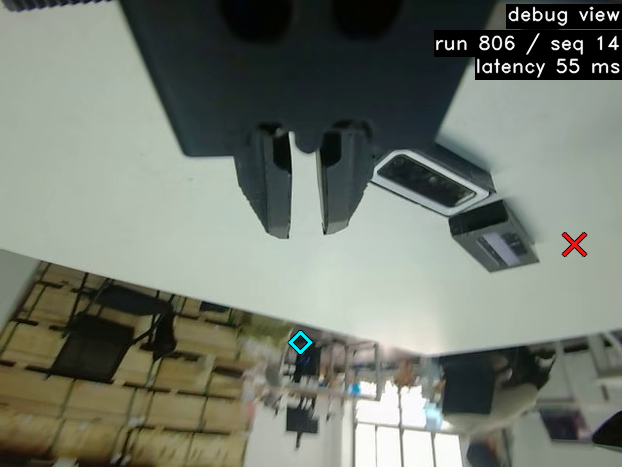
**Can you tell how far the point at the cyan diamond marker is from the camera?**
3905 millimetres

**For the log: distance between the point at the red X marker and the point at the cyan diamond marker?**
3958 millimetres

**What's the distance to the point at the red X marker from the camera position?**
331 millimetres

